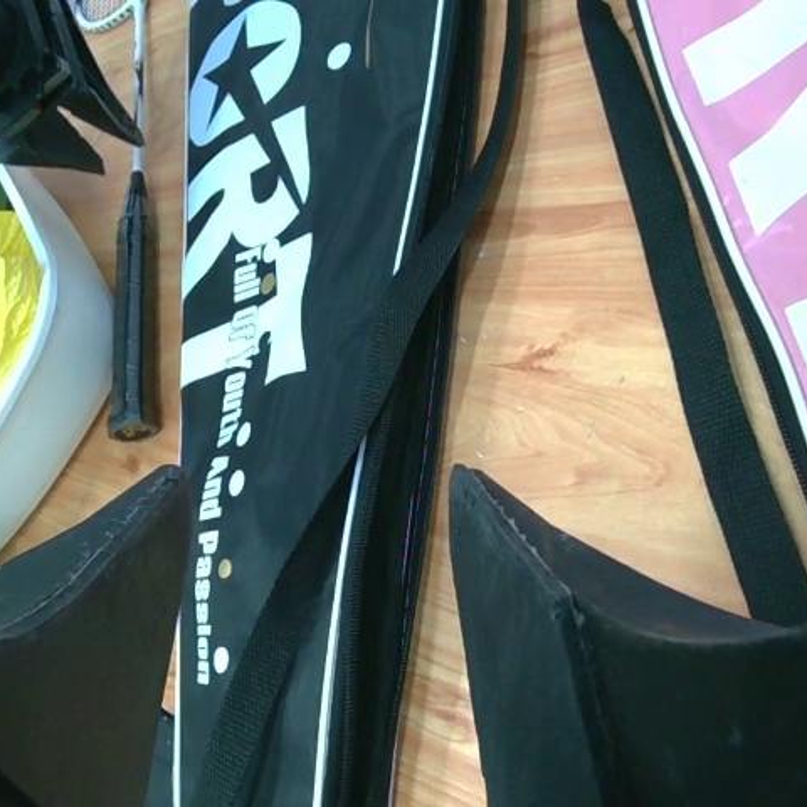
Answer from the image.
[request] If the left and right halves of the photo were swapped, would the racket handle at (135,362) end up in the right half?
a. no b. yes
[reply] b
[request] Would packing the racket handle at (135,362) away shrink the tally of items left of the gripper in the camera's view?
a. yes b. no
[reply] a
